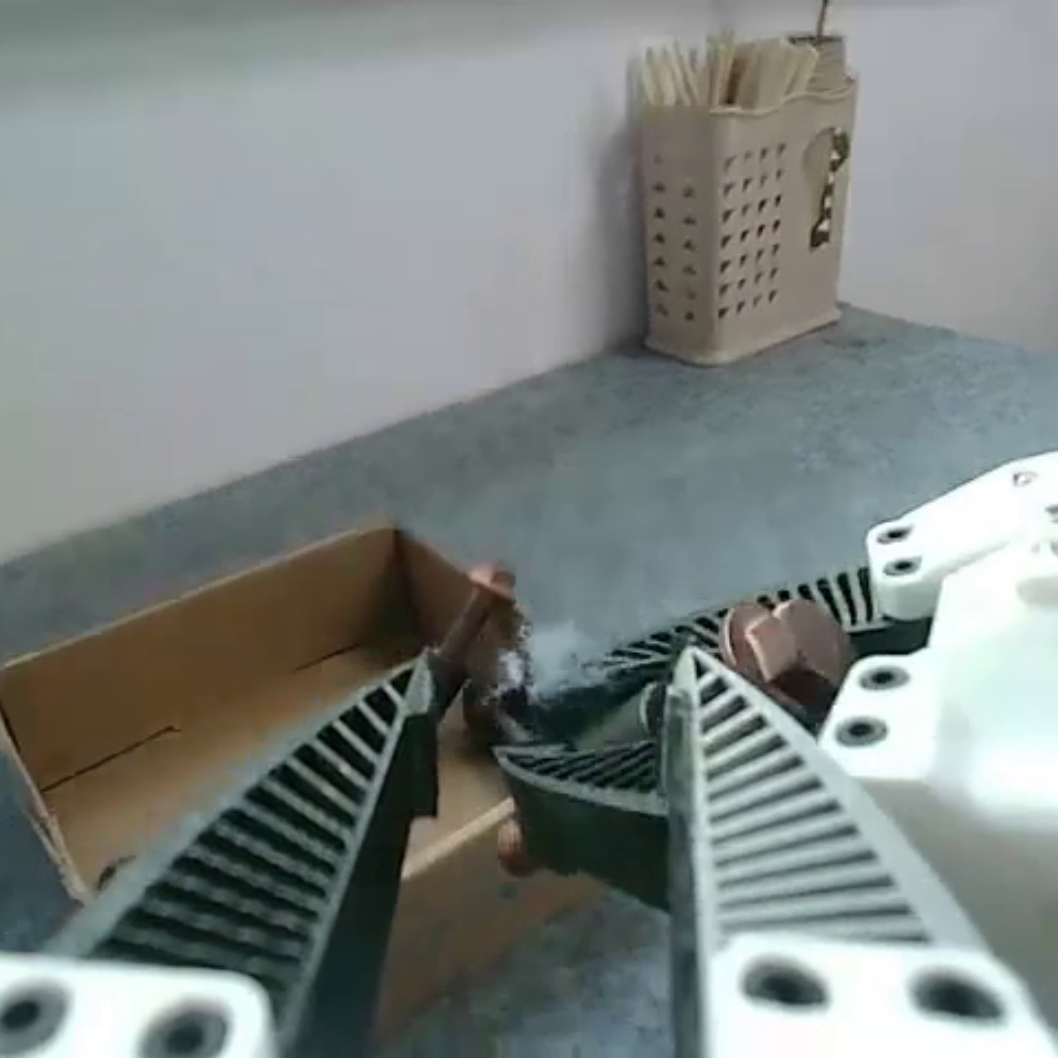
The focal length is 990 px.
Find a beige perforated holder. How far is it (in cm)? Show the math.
Pixel: (746, 221)
Endpoints: (747, 110), (757, 348)
Apparent size = √((757 − 747)² + (348 − 110)²) = 238 px
Actual size ≈ 17.9 cm
Distance = focal length × actual size / apparent size = 990 × 17.9 / 238 = 74.5 cm
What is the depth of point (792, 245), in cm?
76.3
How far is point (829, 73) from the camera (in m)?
0.724
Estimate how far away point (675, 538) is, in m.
0.545
